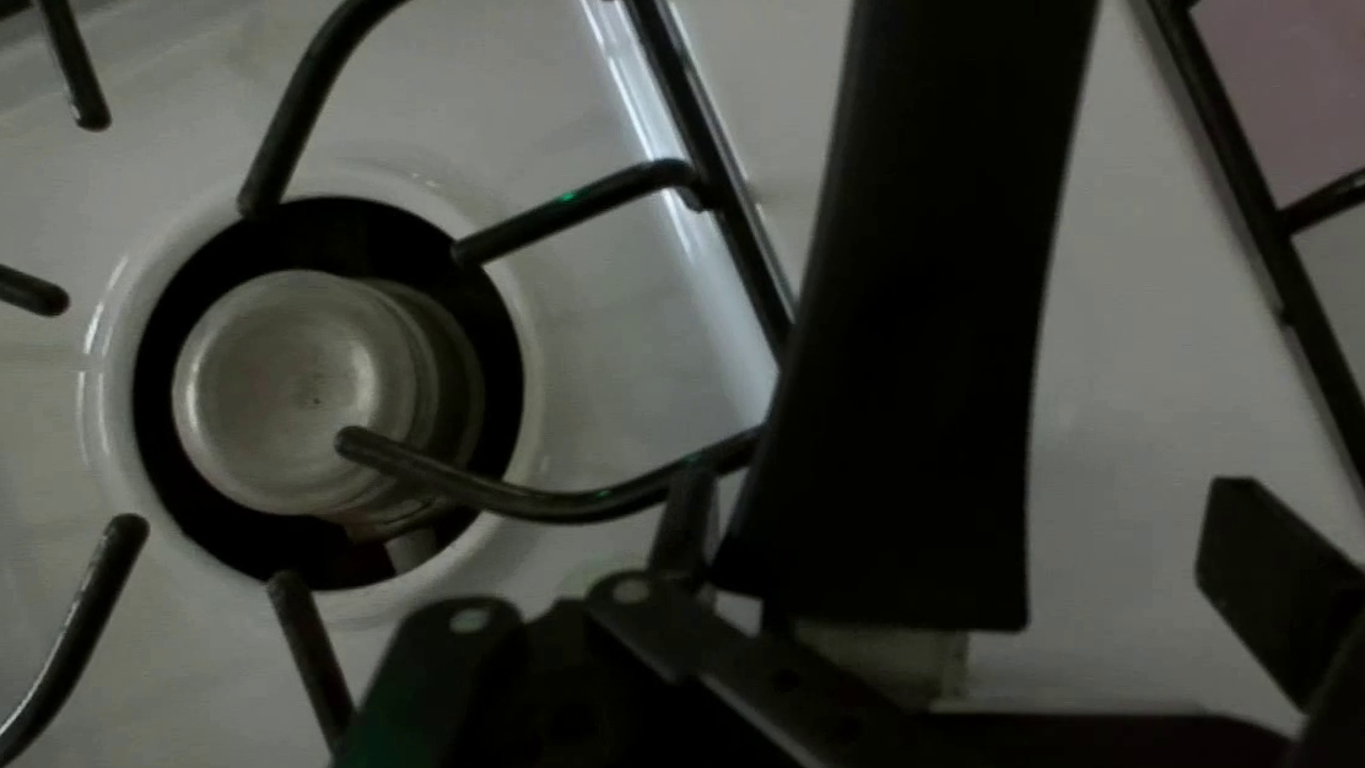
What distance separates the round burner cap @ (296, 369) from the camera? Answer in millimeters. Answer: about 221 mm
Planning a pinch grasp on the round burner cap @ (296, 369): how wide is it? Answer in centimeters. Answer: about 5.9 cm
